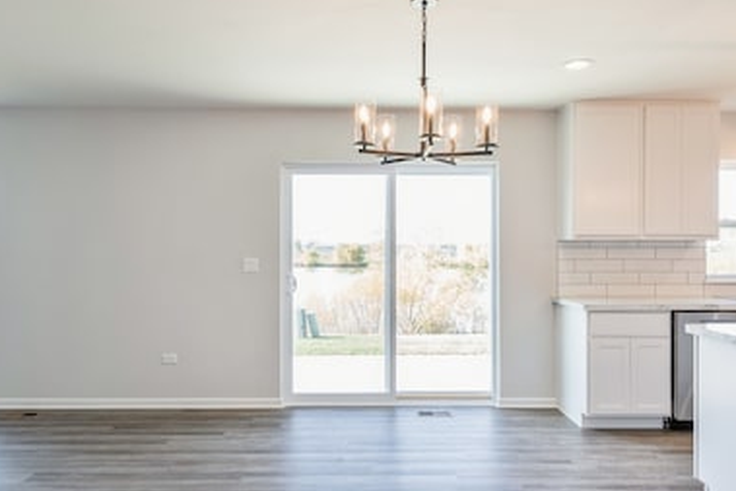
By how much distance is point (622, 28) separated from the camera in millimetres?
3338

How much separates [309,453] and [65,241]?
2.72 meters

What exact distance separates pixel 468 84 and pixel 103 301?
3317mm

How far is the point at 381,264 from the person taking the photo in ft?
17.6

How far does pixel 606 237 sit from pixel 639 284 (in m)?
0.57

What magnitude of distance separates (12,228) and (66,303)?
74cm

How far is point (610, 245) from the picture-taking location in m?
5.25

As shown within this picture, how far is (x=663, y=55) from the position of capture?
380cm

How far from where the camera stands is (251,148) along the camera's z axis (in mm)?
5272

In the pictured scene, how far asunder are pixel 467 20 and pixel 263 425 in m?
3.12

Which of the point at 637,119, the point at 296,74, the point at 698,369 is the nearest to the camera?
the point at 698,369

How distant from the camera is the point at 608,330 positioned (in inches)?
184

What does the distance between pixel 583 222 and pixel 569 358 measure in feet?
3.47

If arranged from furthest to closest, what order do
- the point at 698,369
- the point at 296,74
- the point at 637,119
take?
the point at 637,119, the point at 296,74, the point at 698,369

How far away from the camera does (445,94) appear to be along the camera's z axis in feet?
15.6

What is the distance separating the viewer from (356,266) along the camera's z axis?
212 inches

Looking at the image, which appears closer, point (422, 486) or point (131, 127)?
point (422, 486)

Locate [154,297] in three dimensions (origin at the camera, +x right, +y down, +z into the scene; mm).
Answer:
(-1734, 426, 5228)

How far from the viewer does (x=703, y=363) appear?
3350mm

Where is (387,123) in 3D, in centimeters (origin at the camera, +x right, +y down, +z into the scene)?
(9, -56, 296)

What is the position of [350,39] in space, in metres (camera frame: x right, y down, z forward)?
(-0.09, -1.11, 3.50)

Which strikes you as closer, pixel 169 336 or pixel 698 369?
pixel 698 369

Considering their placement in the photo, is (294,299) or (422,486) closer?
(422,486)
